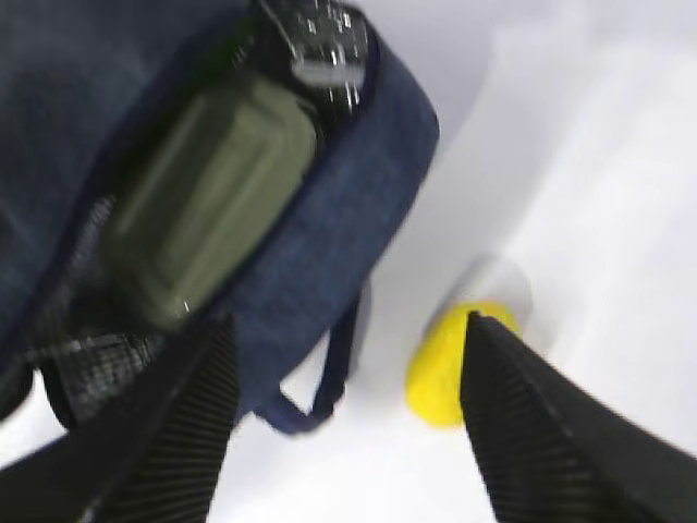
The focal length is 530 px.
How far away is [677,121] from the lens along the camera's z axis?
23.7 centimetres

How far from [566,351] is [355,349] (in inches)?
4.39

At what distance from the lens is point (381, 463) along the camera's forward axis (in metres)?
0.290

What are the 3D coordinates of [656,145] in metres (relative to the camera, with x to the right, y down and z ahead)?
(0.136, -0.043, 0.241)

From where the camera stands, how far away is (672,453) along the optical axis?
7.0cm

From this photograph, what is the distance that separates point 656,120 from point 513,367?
19.8cm

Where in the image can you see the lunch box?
(207,196)

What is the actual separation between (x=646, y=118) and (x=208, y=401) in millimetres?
231

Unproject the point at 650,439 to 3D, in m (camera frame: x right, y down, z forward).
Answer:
(0.041, 0.027, 0.074)

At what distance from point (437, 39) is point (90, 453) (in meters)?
0.277

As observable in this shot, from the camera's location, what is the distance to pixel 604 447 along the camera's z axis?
0.233ft

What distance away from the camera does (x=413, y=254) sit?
29.1cm

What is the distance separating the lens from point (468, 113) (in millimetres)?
283

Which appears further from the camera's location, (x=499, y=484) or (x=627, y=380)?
(x=627, y=380)

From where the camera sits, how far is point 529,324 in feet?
0.851

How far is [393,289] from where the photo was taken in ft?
0.967

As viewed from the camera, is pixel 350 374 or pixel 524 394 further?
pixel 350 374
